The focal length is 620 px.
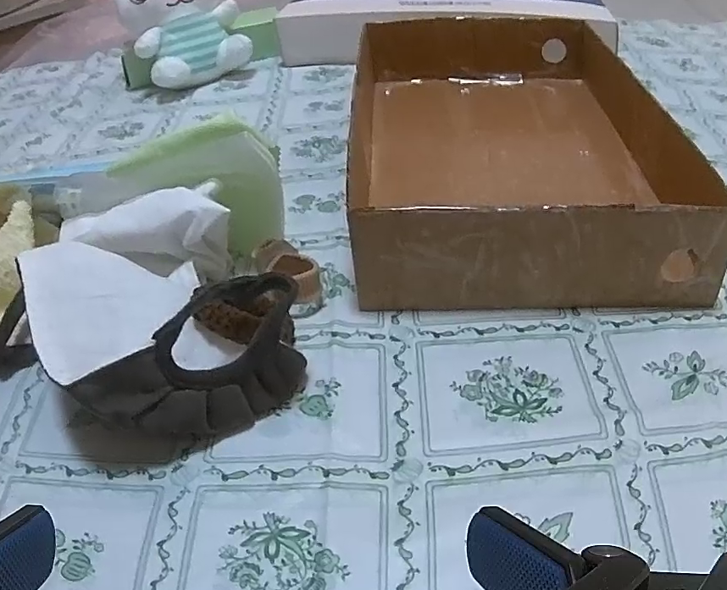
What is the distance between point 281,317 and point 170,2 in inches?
18.54

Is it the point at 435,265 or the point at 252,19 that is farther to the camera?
the point at 252,19

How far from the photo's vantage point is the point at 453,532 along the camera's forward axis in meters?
0.242

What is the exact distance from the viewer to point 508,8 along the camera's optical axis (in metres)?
0.594

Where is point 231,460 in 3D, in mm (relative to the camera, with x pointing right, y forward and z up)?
(-59, 277, -75)

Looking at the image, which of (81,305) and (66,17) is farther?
(66,17)

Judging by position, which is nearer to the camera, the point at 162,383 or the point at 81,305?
the point at 162,383

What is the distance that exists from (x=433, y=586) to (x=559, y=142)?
374 millimetres

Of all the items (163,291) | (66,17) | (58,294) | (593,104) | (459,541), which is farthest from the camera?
(66,17)

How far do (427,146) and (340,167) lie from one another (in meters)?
0.072

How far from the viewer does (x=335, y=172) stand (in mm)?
474

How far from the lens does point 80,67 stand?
0.768 m

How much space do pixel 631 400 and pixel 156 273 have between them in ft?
0.862

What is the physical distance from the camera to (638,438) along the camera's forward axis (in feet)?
0.880

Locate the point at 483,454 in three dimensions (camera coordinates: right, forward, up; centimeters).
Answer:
(5.4, 27.0, -6.9)

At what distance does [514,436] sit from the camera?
277 mm

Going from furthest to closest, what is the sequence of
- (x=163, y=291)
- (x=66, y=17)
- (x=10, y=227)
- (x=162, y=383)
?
1. (x=66, y=17)
2. (x=10, y=227)
3. (x=163, y=291)
4. (x=162, y=383)

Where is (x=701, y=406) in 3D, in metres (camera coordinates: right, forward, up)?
(0.168, 0.277, -0.049)

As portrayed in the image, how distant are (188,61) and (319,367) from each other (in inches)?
17.54

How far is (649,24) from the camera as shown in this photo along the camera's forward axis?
0.739 meters

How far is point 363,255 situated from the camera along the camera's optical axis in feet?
1.077

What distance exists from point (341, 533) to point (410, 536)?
28mm

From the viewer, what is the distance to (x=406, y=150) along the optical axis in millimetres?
487
